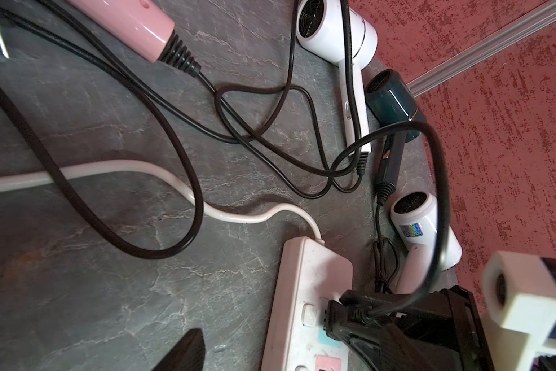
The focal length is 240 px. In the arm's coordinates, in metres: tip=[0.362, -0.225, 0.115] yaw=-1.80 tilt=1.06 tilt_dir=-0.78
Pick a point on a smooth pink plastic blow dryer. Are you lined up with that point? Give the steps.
Smooth pink plastic blow dryer: at (115, 5)
Going straight down, the gripper lands at: (188, 323)
Error right in the image ≈ -0.084 m
Error up in the image ≈ 0.171 m
Image right, in the arm's axes = (cos(yaw), sin(yaw)) = (cos(-1.80), sin(-1.80)) = (-0.227, -0.974)
Image up, in the arm's axes = (-sin(yaw), cos(yaw)) = (0.974, -0.227)
Move = error right × image right + error up × image up = -0.084 × (-0.227, -0.974) + 0.171 × (0.974, -0.227) = (0.186, 0.043) m
Goal = tip + move = (0.362, -0.225) + (0.186, 0.043) = (0.548, -0.182) m
Distance to move = √(0.186² + 0.043²) = 0.191 m
Lined up (within 0.02 m)? 0.191 ≥ 0.02, so no
